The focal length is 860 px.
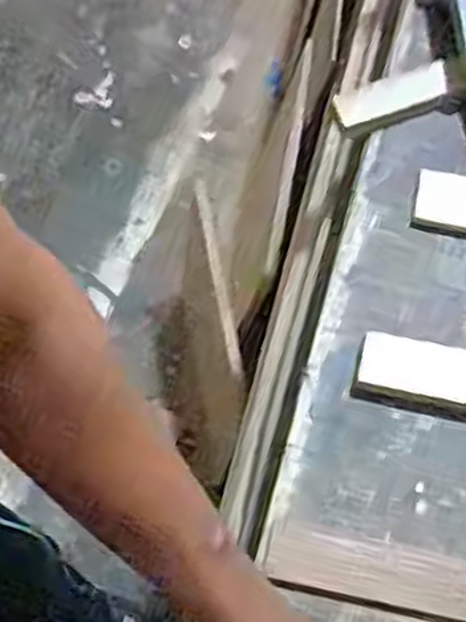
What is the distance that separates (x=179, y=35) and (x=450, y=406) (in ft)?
4.553

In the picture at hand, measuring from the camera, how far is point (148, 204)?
173.4 centimetres

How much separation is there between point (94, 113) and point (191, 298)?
455mm

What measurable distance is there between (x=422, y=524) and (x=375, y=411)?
0.088 m

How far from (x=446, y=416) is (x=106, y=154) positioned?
4.255 ft

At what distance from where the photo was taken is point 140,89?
1812 mm

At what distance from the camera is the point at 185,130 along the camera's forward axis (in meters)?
1.805

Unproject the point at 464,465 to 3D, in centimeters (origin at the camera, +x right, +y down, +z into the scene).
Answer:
(16.9, 11.3, 61.2)

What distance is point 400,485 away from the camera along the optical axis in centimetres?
60.9

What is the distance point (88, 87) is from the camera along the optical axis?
1.823 metres

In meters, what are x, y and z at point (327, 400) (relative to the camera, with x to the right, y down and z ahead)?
(0.071, 0.067, 0.635)

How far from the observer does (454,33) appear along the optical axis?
2.453 feet

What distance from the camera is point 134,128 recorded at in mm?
1816

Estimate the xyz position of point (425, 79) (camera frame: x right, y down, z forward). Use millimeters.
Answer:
(167, -200, 735)

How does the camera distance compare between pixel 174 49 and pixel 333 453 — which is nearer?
pixel 333 453

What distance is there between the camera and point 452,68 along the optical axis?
723mm

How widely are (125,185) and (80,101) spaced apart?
225 mm

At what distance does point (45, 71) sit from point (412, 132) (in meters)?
1.272

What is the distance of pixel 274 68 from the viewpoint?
69.87 inches
